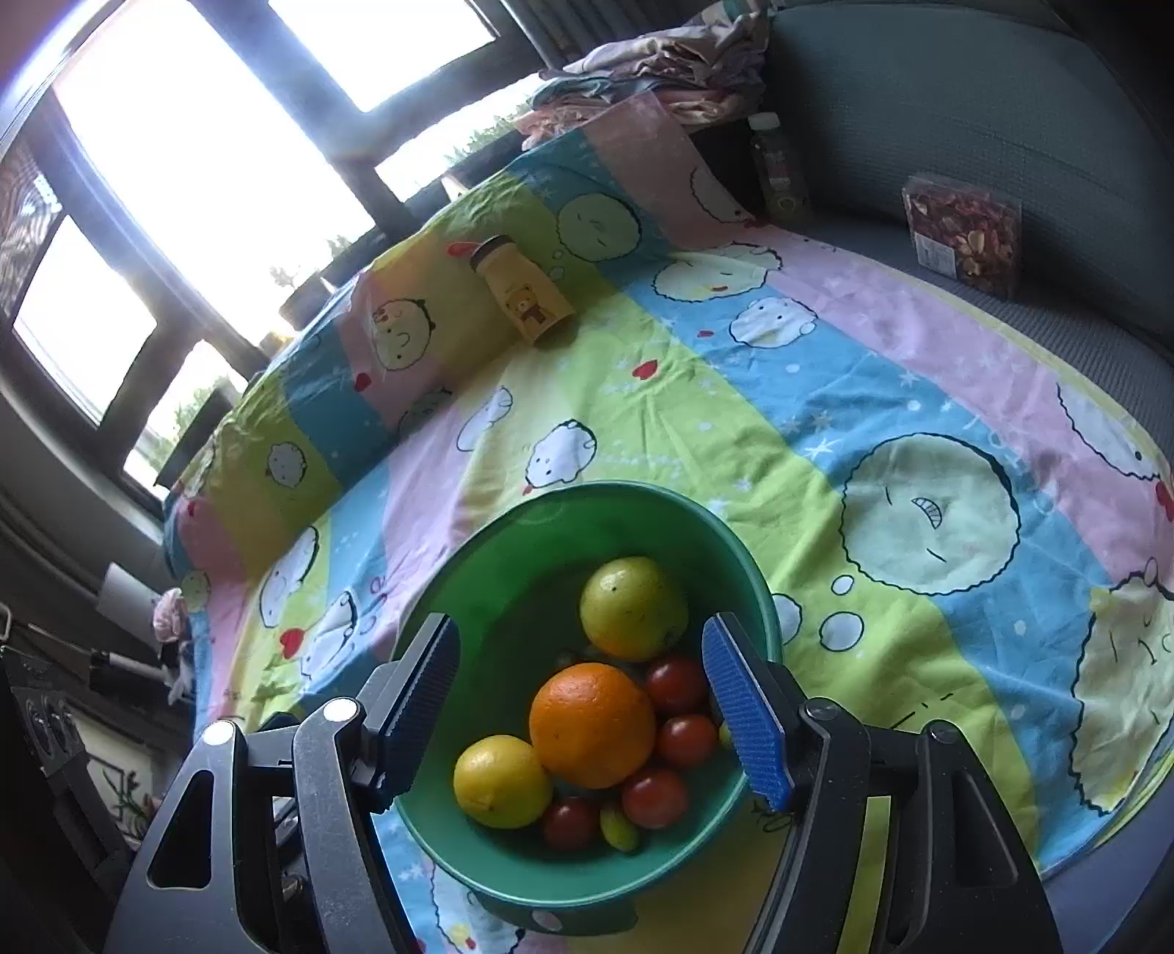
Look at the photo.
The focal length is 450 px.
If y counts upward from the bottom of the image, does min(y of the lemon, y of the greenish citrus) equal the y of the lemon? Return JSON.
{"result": "yes"}
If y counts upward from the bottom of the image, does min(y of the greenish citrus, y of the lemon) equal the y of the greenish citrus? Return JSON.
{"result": "no"}
